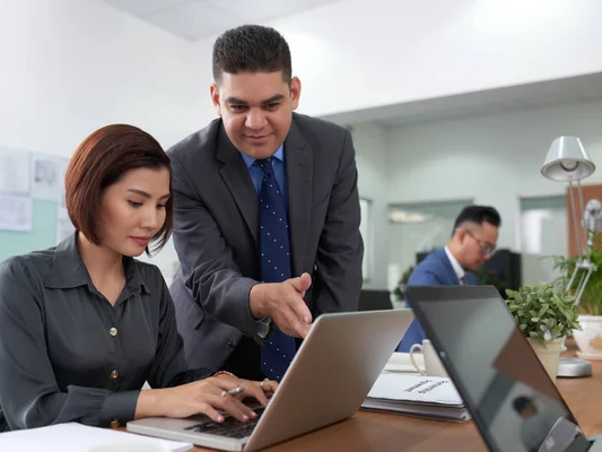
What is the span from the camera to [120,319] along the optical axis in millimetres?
1257

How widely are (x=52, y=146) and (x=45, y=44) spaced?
56 cm

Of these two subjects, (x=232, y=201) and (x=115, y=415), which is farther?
(x=232, y=201)

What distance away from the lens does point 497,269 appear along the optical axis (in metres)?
6.05

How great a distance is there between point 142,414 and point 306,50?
11.8 ft

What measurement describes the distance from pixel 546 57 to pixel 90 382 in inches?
120

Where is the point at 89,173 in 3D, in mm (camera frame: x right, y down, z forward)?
(-403, -100, 1215)

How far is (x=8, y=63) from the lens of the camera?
3.35m

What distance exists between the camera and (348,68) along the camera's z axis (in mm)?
4033

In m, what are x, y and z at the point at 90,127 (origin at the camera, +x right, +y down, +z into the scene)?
(-1.25, -0.59, 3.79)

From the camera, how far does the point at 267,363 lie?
1511mm

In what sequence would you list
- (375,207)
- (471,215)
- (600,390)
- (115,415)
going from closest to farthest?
(115,415), (600,390), (471,215), (375,207)

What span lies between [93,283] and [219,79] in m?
0.53

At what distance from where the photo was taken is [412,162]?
7.13 m

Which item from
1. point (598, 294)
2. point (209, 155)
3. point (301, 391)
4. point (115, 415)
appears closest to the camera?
point (301, 391)

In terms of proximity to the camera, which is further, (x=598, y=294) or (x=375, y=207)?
(x=375, y=207)

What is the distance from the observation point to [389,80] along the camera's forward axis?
12.7 ft

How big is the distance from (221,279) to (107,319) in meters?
0.26

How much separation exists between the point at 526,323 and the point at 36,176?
2.93 m

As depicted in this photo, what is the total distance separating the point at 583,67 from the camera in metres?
3.29

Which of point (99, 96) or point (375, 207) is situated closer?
point (99, 96)

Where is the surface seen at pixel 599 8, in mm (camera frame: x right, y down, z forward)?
(1553, -1133, 3294)

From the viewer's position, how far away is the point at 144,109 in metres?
4.16
